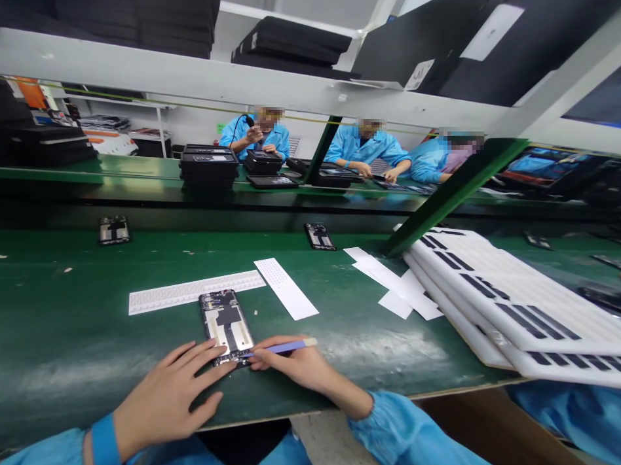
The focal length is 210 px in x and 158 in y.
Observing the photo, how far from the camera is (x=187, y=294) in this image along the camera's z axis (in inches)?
14.40

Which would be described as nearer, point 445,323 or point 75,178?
point 445,323

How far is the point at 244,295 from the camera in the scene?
16.35 inches

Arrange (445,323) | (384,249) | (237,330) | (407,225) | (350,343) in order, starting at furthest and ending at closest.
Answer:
1. (384,249)
2. (407,225)
3. (445,323)
4. (350,343)
5. (237,330)

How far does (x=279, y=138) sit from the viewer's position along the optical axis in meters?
1.354

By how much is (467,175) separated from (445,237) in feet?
1.015

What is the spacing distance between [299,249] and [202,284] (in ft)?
1.019

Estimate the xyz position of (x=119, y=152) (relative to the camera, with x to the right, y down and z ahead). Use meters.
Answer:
(-1.212, -0.703, 1.046)

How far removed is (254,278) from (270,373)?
0.222 metres

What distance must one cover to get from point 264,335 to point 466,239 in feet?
2.336

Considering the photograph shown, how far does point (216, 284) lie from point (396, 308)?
408mm

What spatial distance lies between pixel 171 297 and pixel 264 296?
0.636 ft

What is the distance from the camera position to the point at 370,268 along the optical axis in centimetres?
64.0

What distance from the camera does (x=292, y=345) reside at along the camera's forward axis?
30.5cm

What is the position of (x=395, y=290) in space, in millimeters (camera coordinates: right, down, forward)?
(194, 190, 590)

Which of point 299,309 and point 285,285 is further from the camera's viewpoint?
point 285,285

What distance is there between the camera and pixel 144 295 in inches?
13.04

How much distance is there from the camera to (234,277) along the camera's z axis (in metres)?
0.447

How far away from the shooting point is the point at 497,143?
1.516 feet

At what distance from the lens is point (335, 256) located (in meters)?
0.641

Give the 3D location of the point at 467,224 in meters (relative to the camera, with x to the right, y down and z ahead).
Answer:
(1.297, -0.091, 2.317)

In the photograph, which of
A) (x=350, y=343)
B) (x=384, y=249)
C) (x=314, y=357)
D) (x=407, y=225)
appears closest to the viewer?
(x=314, y=357)
